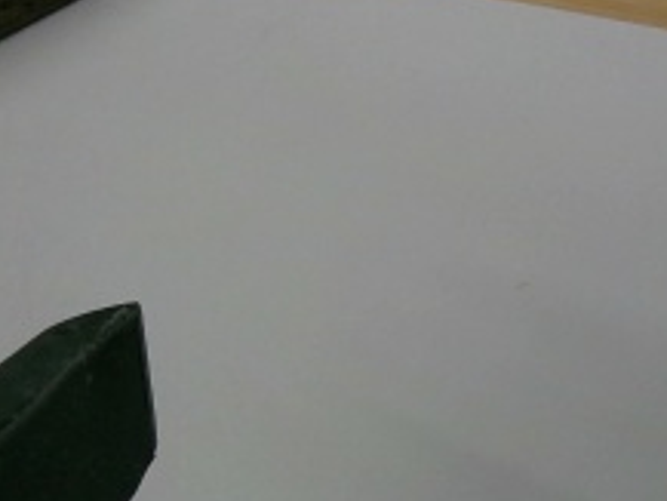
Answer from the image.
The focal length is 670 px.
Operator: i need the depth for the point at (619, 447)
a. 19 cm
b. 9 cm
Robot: a. 19 cm
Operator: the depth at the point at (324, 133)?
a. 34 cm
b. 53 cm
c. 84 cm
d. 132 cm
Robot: a. 34 cm
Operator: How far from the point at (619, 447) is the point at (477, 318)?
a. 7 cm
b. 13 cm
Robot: a. 7 cm
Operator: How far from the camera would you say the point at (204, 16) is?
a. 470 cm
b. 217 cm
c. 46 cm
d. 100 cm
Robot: c. 46 cm
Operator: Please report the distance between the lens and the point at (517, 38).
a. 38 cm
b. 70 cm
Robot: a. 38 cm
